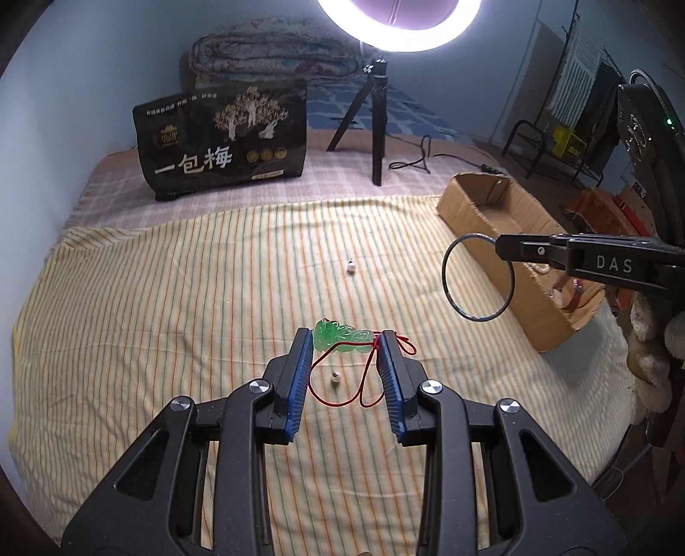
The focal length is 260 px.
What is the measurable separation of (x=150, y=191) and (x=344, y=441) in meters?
0.417

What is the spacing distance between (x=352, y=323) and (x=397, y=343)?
13.3 cm

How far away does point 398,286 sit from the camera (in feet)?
0.895

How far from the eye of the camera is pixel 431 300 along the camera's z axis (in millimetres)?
268

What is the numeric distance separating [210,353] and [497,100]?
2396mm

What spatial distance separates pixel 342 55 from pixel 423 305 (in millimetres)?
1076

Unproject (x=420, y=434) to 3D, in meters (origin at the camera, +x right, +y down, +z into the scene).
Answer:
(0.022, 0.047, 0.063)

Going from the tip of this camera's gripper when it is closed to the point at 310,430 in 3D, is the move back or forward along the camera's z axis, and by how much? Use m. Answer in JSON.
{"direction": "forward", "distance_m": 0.043}

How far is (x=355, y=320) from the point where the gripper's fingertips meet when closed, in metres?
0.111

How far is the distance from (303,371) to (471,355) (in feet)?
0.675

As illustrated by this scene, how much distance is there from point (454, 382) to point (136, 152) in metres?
0.660

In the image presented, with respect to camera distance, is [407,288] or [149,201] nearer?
[407,288]

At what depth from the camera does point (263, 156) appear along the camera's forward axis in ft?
1.082

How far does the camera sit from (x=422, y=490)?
0.485 feet

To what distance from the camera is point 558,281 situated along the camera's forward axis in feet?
0.930

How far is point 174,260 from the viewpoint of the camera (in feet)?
0.804

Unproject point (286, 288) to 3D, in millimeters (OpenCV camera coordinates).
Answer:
(-55, 18, 252)

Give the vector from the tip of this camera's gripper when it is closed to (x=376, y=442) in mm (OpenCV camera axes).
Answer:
(26, 100, 43)

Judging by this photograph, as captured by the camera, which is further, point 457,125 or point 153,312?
point 457,125

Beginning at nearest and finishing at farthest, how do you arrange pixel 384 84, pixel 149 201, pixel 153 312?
pixel 153 312, pixel 149 201, pixel 384 84

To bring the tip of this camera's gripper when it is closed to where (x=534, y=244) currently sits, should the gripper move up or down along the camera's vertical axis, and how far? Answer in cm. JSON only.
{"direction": "up", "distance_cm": 5.1}

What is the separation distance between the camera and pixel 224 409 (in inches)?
2.49

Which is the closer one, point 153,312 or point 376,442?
point 376,442

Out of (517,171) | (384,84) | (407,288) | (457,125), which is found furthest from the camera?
(457,125)

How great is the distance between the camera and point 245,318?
0.224m

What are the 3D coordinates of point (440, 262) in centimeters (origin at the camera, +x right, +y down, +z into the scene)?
(11.8, -0.9, 30.5)

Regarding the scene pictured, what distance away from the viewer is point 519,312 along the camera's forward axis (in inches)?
10.31
